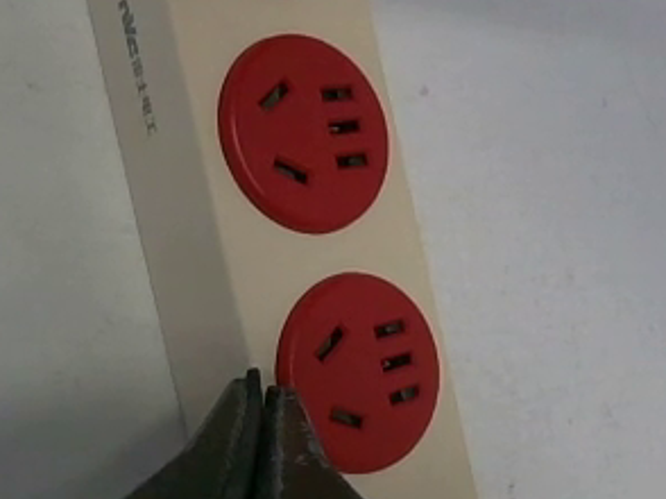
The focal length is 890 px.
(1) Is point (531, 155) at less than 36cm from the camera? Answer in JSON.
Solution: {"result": true}
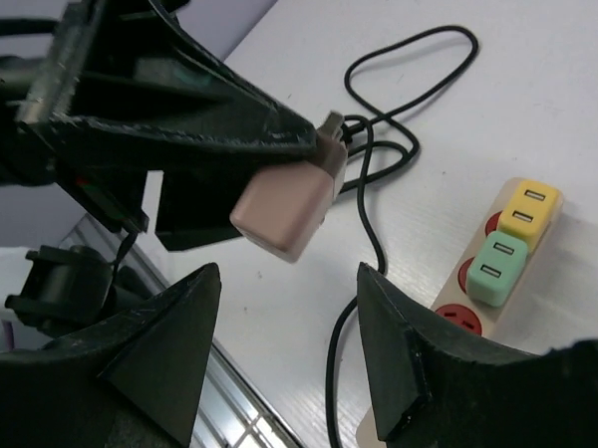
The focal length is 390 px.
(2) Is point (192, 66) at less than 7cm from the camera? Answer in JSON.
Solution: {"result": false}
